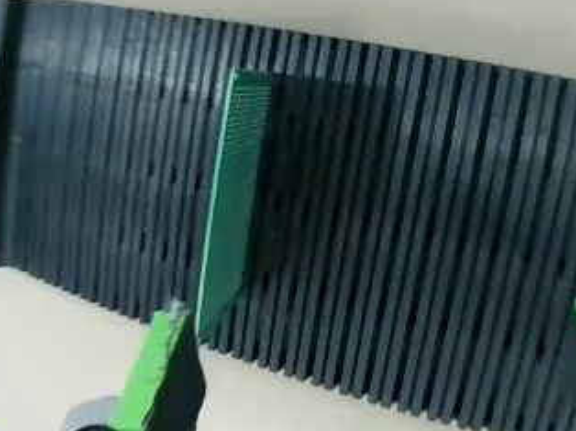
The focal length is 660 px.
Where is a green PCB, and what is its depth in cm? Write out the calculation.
Position in the image: (248, 92)
Edges: (215, 323), (252, 71)
Span in the image = √((252 − 215)² + (323 − 71)²) = 255 px
Physical span ≈ 12.1 cm
Depth = focal length × physical span ÷ span in the image = 660 × 12.1 ÷ 255 = 31.3 cm
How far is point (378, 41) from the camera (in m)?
0.340
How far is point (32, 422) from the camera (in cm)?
41.8
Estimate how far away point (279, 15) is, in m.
0.354
